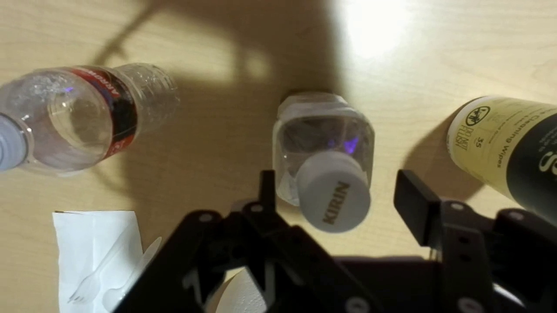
Which is nearer to us in this shot, the cap seen at x=335, y=193 or the point at x=366, y=301?
point at x=366, y=301
Next: the point at x=118, y=57 or the point at x=400, y=237, which is closer to the camera?
point at x=118, y=57
What distance is the point at x=98, y=176 from the camera at in cm? Digits only.
36.2
what depth is the point at x=214, y=195 at
I need it in cm. Digits only.
36.8
I'd like the distance from the camera to the point at x=65, y=209. I need it in cm. Digits only.
37.5
